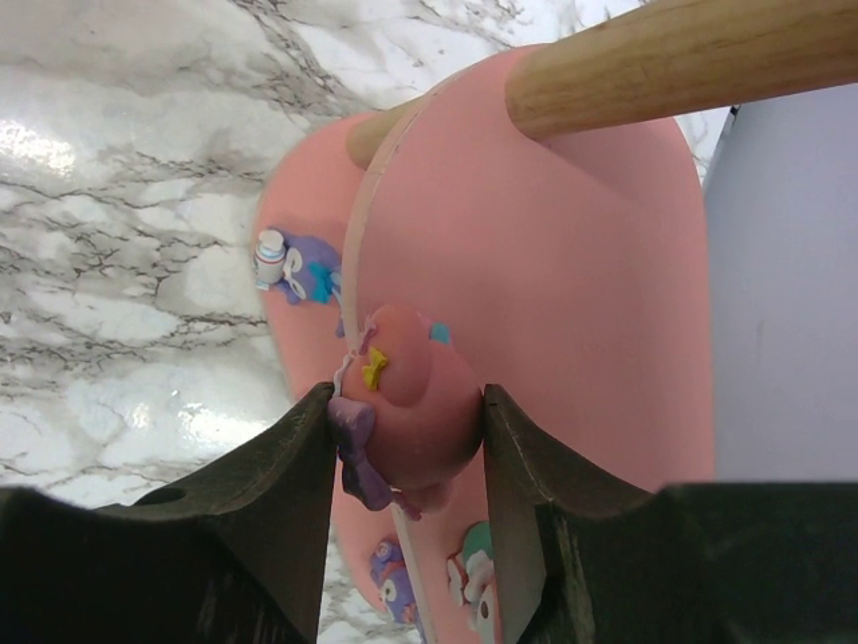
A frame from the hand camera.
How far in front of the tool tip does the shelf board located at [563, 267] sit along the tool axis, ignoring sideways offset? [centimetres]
7.3 cm from the fingertips.
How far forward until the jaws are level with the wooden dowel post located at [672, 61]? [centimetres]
Looks like 5.2 cm.
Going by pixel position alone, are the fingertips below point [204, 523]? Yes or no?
No.
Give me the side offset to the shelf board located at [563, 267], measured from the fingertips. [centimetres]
5.9 cm right, approximately.
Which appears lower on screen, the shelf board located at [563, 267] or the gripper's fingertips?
The gripper's fingertips are lower in the shot.
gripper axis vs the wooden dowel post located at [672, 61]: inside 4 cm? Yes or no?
no
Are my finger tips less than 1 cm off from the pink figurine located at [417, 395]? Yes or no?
no
